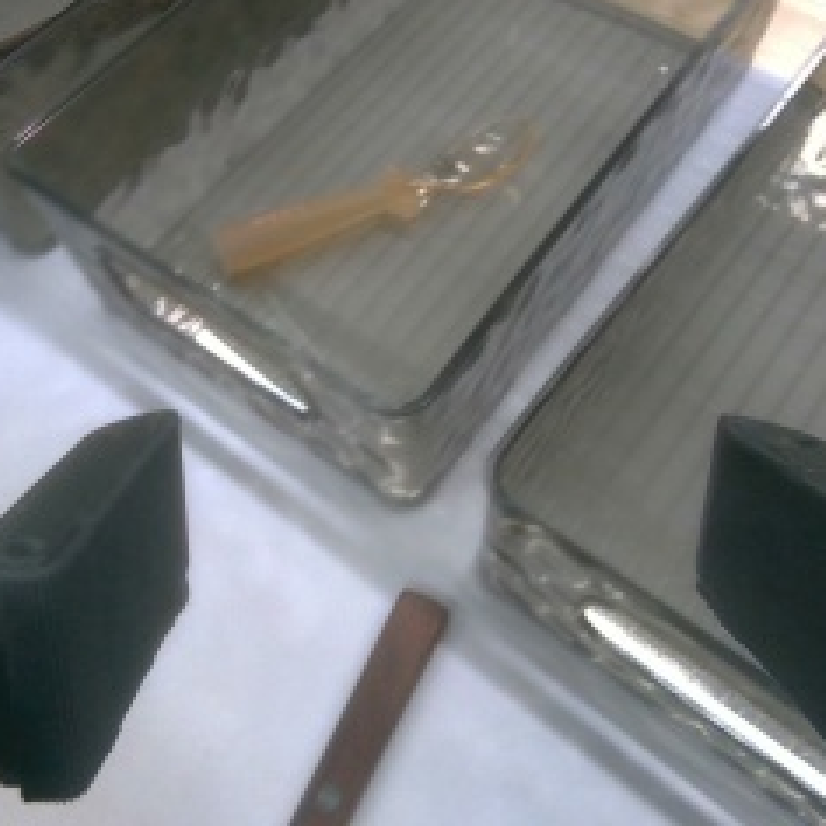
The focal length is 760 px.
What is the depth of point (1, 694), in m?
0.07
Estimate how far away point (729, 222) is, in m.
0.29
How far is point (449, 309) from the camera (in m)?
0.28
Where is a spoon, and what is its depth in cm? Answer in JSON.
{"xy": [484, 155], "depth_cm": 30.9}
